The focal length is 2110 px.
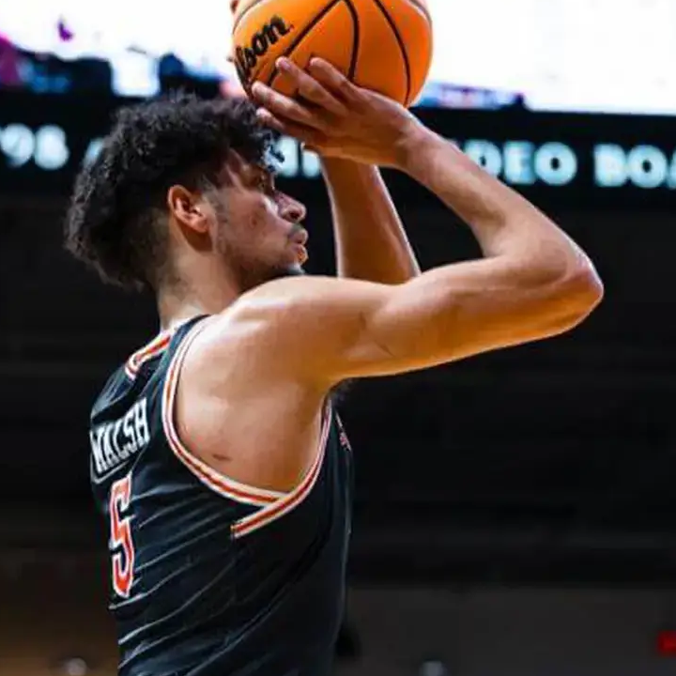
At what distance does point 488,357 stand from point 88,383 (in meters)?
2.14

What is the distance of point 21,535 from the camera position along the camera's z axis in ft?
46.2

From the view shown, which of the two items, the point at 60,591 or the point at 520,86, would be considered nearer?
the point at 520,86

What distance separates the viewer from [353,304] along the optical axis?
114 inches

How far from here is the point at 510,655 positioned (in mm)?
14630

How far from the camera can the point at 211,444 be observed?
291 cm

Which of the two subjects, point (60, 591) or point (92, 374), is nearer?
point (92, 374)

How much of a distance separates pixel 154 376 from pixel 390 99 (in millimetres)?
572

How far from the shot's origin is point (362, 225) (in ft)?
11.4

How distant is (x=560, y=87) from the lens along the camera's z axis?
7.72 m

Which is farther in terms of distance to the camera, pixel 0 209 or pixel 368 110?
pixel 0 209

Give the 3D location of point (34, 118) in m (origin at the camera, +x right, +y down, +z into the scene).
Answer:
(-1.05, -0.76, 7.26)

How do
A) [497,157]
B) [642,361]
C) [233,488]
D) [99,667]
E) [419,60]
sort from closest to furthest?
1. [233,488]
2. [419,60]
3. [497,157]
4. [642,361]
5. [99,667]

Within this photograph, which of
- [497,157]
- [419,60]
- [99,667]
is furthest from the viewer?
[99,667]

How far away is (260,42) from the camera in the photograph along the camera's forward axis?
3357 millimetres

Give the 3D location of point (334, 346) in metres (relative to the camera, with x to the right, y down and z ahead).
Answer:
(0.00, 0.01, 2.88)

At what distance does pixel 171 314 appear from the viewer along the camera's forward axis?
124 inches

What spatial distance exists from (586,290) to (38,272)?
6802 mm

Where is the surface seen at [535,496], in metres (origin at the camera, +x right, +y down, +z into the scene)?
(1.27, 1.02, 13.61)

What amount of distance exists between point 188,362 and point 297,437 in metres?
0.20

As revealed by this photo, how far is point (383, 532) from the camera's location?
14288 millimetres

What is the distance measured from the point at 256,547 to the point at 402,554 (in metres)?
11.8

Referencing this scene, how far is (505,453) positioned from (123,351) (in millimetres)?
3007
